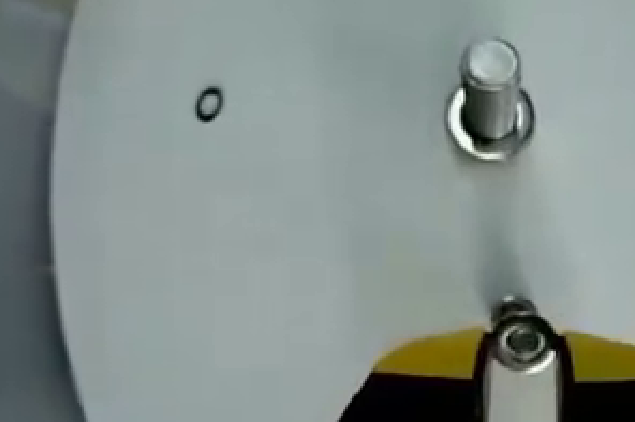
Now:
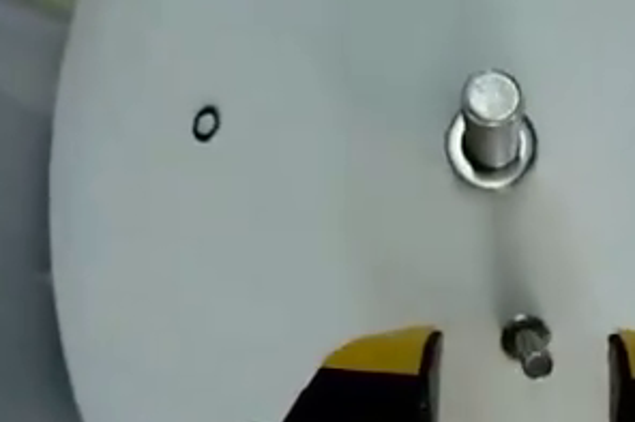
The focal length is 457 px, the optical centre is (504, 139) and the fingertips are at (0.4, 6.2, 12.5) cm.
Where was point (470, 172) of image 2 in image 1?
[469, 143]
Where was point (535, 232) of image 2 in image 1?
[531, 206]
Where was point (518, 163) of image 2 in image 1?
[515, 135]
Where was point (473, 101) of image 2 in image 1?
[473, 67]
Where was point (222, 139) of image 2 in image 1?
[224, 120]
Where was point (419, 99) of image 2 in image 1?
[417, 73]
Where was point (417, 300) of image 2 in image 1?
[414, 283]
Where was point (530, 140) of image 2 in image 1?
[528, 113]
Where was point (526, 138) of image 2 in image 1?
[523, 110]
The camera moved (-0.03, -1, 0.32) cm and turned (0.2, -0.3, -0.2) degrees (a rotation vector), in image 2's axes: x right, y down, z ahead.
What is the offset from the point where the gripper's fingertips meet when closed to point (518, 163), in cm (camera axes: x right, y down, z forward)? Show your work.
Same point in image 1: (515, 135)
Lens distortion: small
Without the rotation = (515, 135) rotated by (-0.2, 0.3, 0.2) degrees = (517, 137)
Disparity in y = 137 - 163 = -26 px
Pixels from centre = 137 - 139 = -2 px
Depth = (focal length * move down - pixels from centre * move ahead) / disparity = (457 * (-1) - (-2) * 0.32) / (-26) = (-457 - (-0.64)) / (-26) = -456.36 / (-26) = 17.6 cm
Right of the camera = (x - centre x) * depth / focal length = (518 - 504) * 17.6 / 457 = 0.5 cm
Down from the camera = (y - centre y) * depth / focal length = (163 - 139) * 17.6 / 457 = 0.9 cm
From the fingertips = (right, down, depth) - fingertips = (0.5, 0.9, 17.6) - (0.4, 6.2, 12.5) = (0.1, -5.3, 5.1) cm
Between the fingers? no
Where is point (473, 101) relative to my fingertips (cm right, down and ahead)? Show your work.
Same point in image 1: (473, 67)
Lens distortion: small
Without the rotation = (473, 67) rotated by (-0.2, 0.3, 0.2) degrees = (476, 69)
Disparity in y = 69 - 101 = -32 px
Pixels from centre = 69 - 139 = -70 px
Depth = (focal length * move down - pixels from centre * move ahead) / disparity = (457 * (-1) - (-70) * 0.32) / (-32) = (-457 - (-22.4)) / (-32) = -434.6 / (-32) = 13.6 cm
Right of the camera = (x - centre x) * depth / focal length = (473 - 504) * 13.6 / 457 = -0.9 cm
Down from the camera = (y - centre y) * depth / focal length = (101 - 139) * 13.6 / 457 = -1.1 cm
From the fingertips = (right, down, depth) - fingertips = (-0.9, -1.1, 13.6) - (0.4, 6.2, 12.5) = (-1.3, -7.3, 1.1) cm
Between the fingers? no
